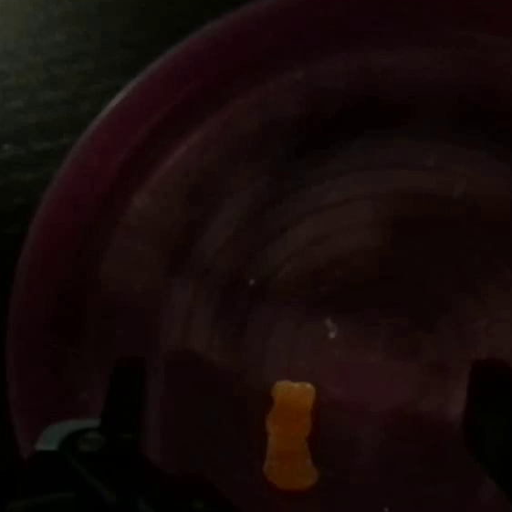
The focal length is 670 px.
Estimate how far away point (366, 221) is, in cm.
16.4
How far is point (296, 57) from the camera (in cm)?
14.8
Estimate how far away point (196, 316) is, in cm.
17.4
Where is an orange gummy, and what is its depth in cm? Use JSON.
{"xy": [292, 434], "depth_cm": 18.0}
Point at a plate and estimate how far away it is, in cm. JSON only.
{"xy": [178, 174], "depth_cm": 16.2}
